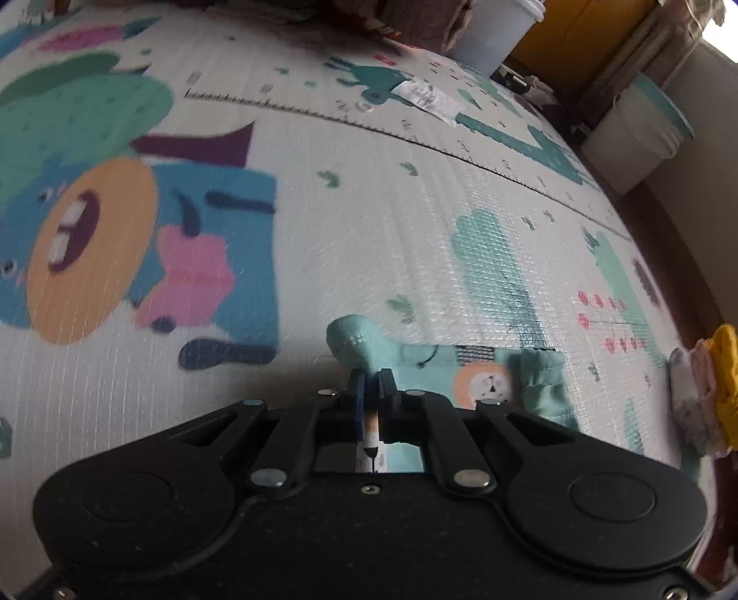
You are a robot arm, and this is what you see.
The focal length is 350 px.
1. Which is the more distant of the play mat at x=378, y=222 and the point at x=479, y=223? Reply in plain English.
Comparing the point at x=479, y=223 and the play mat at x=378, y=222, the more distant object is the point at x=479, y=223.
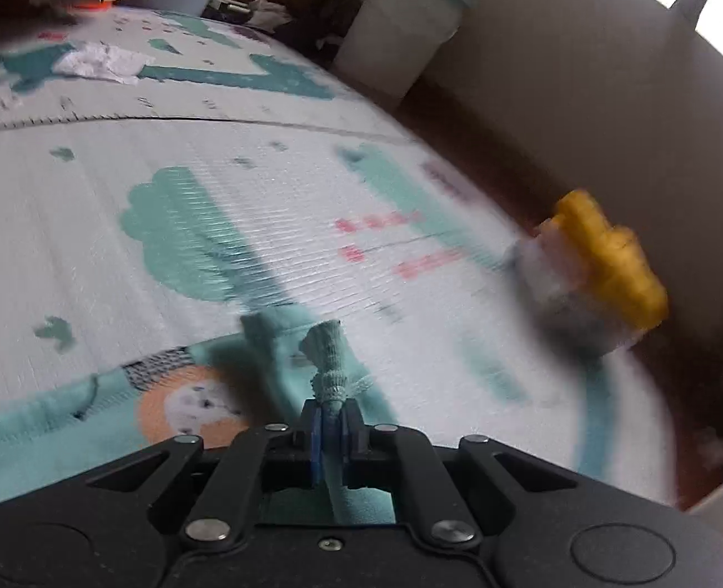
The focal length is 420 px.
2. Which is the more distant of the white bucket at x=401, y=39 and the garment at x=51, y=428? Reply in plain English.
Comparing the garment at x=51, y=428 and the white bucket at x=401, y=39, the more distant object is the white bucket.
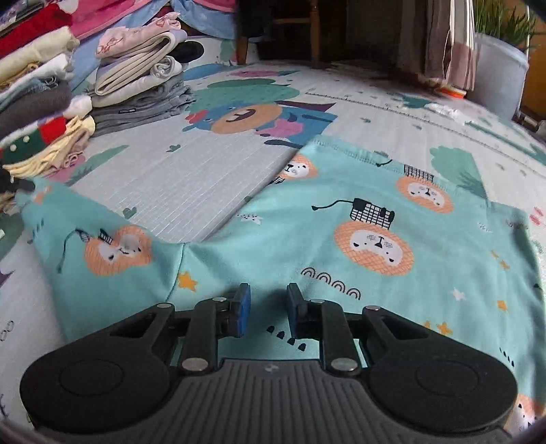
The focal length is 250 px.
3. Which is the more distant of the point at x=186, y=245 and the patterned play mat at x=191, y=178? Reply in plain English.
Comparing the patterned play mat at x=191, y=178 and the point at x=186, y=245, the more distant object is the patterned play mat at x=191, y=178.
